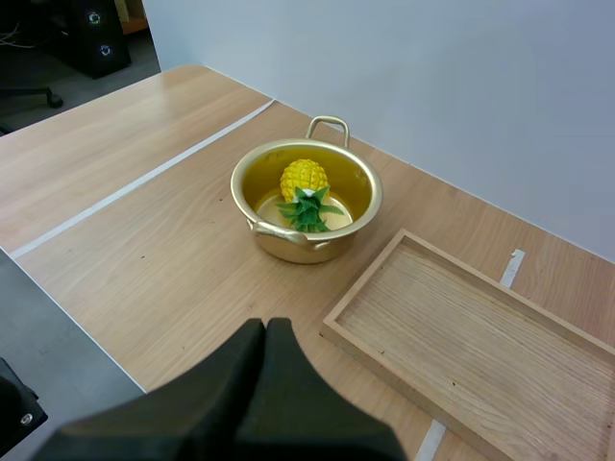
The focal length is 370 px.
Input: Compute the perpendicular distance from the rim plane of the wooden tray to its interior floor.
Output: 1.5 cm.
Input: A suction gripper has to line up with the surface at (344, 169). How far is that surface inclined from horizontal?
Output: 79 deg.
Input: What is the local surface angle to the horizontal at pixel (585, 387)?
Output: 0 deg.
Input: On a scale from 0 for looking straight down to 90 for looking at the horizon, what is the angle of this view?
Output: 42 deg.
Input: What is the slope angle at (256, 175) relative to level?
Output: 78 deg.
